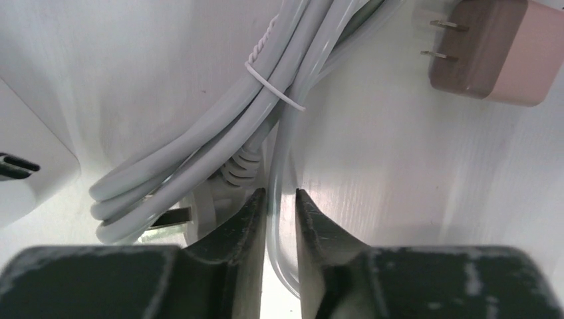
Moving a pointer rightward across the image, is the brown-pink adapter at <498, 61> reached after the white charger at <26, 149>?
yes
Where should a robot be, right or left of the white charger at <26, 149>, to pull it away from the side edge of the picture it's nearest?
right
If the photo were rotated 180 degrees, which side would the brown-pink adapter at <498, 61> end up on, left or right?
left
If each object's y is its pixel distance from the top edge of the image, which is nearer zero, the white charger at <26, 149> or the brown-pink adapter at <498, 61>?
the brown-pink adapter
